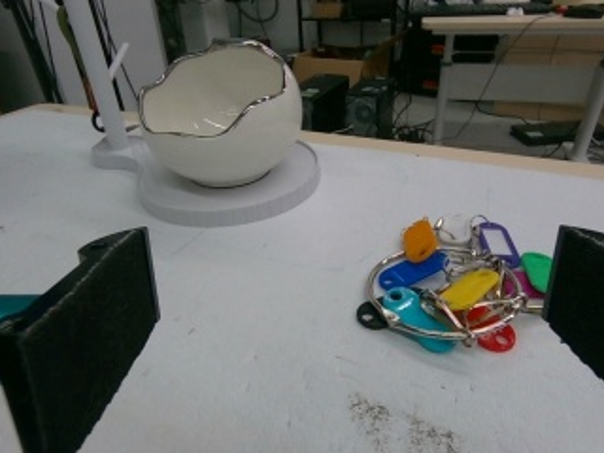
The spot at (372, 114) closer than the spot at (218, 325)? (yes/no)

no

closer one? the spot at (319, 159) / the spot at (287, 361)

the spot at (287, 361)

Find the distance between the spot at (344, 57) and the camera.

about 2.66 m

